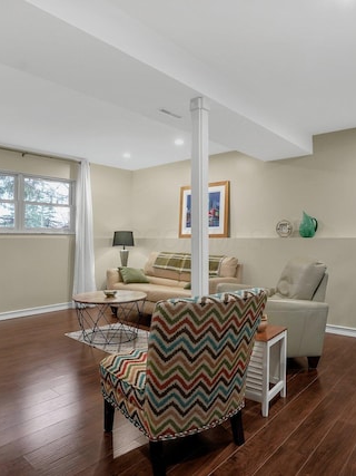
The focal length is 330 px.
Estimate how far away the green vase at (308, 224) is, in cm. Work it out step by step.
Opposite edges: (305, 211), (305, 237)
Physical size ≈ 34.2 cm
Apparent size = 237 − 211 = 26 px
Depth = focal length × physical size / apparent size = 330 × 34.2 / 26 = 434.1 cm
